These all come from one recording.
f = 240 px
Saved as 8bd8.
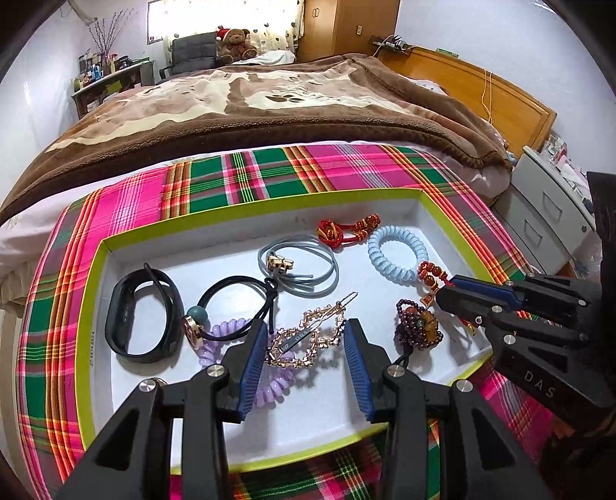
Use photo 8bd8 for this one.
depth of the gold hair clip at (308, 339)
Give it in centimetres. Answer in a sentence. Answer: The depth is 12.6cm.
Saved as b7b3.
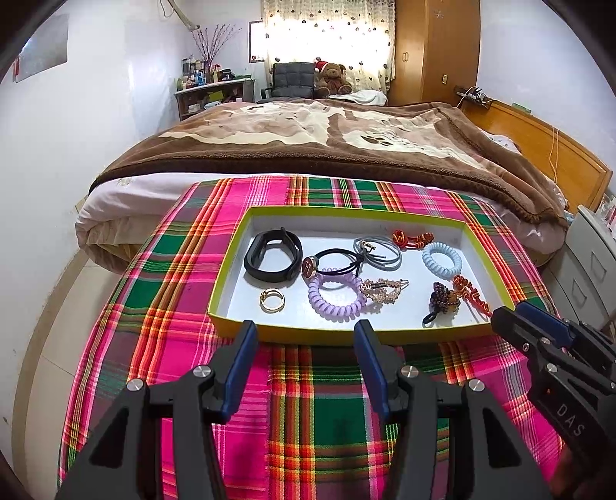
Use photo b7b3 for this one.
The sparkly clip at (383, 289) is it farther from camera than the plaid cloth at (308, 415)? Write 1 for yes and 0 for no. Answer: 1
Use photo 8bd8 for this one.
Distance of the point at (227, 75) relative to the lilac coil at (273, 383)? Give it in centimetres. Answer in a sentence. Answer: I get 137.3cm.
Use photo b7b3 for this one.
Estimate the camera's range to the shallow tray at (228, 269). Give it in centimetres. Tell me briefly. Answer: 20.9cm, roughly.
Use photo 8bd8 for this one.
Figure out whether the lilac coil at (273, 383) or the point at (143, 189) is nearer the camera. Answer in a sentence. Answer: That's the lilac coil at (273, 383).
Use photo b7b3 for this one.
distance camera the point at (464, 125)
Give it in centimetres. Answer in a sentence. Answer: I'd say 99.8cm.
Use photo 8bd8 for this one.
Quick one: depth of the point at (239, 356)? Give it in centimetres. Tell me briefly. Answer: 8.4cm.
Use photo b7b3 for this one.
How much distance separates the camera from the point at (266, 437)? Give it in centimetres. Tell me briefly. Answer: About 13.0cm.
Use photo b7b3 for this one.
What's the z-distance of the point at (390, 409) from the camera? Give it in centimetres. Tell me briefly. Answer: Around 6.3cm.
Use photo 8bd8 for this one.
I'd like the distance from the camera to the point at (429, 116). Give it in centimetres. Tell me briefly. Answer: 66.1cm or so.
